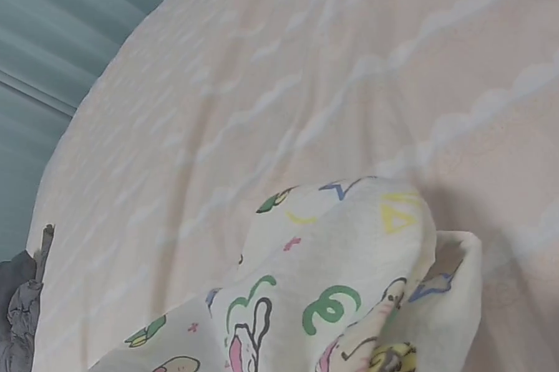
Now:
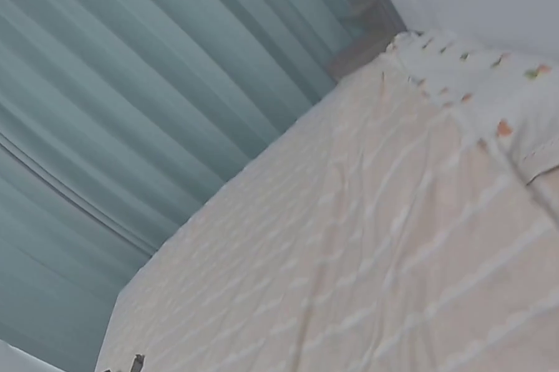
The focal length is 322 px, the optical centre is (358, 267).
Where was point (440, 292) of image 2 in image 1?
[418, 19]
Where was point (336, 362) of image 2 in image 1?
[239, 165]
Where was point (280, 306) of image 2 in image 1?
[178, 112]
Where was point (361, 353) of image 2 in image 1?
[276, 141]
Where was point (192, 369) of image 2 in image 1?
[88, 224]
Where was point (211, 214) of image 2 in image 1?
[129, 48]
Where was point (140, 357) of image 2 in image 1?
[51, 227]
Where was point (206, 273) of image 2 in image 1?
[114, 110]
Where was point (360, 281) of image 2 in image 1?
[285, 43]
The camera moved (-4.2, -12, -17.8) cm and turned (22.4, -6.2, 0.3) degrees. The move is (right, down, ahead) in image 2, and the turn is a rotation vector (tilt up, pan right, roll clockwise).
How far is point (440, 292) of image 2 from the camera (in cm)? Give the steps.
Match in image 1: (418, 19)
Lens distortion: too large to triangulate
Estimated depth ≈ 40.9 cm
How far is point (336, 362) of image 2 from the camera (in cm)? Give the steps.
Match in image 1: (239, 165)
Lens distortion: too large to triangulate
Estimated depth ≈ 46.8 cm
